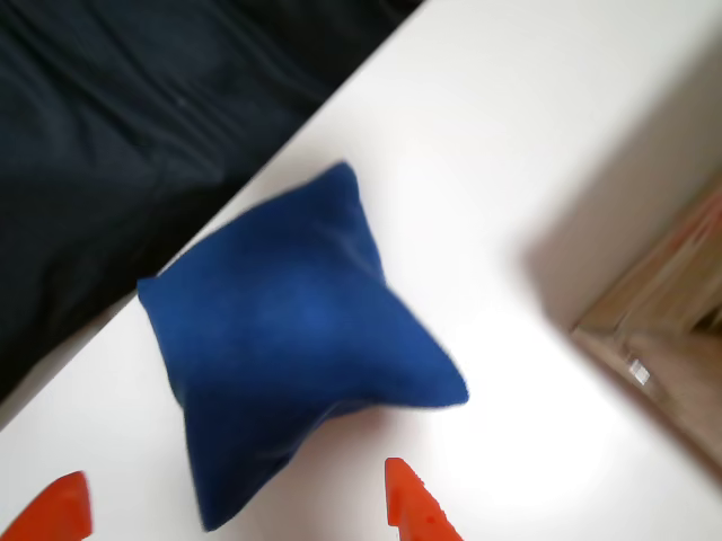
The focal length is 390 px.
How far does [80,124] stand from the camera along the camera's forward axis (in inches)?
7.94

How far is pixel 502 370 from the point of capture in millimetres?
132

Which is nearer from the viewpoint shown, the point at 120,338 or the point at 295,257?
the point at 295,257

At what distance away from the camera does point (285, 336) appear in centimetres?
11.4

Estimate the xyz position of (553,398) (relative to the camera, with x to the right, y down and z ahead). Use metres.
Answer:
(0.064, 0.040, 0.129)

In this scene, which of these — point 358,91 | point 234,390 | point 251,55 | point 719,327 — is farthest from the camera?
point 251,55

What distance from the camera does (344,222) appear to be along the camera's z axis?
0.13 m

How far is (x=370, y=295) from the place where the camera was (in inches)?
4.57

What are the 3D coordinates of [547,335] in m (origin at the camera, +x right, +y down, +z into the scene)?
(0.062, 0.019, 0.130)

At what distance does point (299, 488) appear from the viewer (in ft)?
0.46

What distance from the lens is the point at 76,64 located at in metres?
0.20

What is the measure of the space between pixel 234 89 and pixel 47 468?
8.52 inches

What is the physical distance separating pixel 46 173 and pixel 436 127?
19.8 centimetres

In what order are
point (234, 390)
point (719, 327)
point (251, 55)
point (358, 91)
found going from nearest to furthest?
point (719, 327) < point (234, 390) < point (358, 91) < point (251, 55)

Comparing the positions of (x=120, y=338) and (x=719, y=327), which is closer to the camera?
(x=719, y=327)

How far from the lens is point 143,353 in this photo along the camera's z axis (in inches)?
5.89

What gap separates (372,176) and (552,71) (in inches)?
2.73

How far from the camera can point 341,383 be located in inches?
4.35

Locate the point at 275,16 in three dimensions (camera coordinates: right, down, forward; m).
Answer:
(-0.051, -0.162, 0.243)

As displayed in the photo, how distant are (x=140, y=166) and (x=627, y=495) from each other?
0.27m

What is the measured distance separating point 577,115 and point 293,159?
0.10 m

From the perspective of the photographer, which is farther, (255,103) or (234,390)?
(255,103)

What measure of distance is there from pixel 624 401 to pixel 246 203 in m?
0.14
